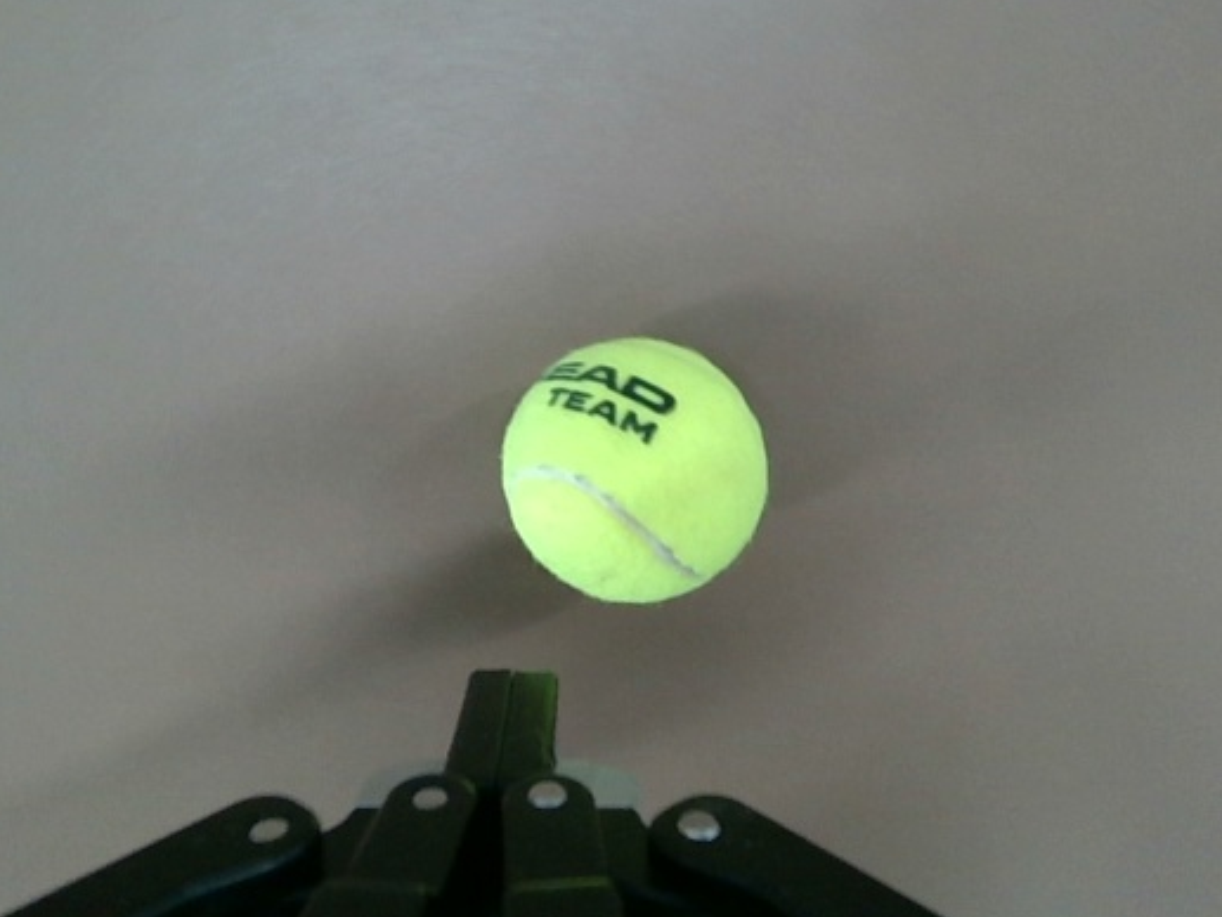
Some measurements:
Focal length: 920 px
Give me the width of the tennis ball at pixel (637, 471), please. [centimeters] No need to be exact. Number only.
6
depth of the tennis ball at pixel (637, 471)
[centimeters] No need to be exact. Number only.
20
